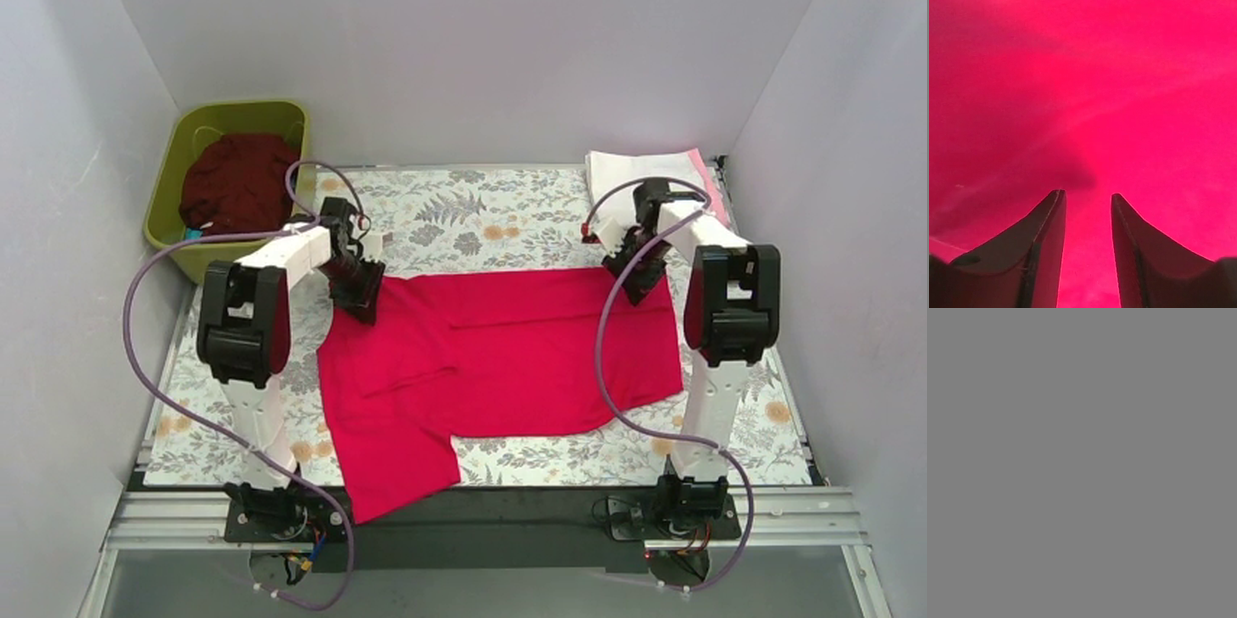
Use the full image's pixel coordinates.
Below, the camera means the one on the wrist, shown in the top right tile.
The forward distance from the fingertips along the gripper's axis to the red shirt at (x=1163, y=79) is 4.2 cm.
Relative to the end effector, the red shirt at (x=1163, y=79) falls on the right.
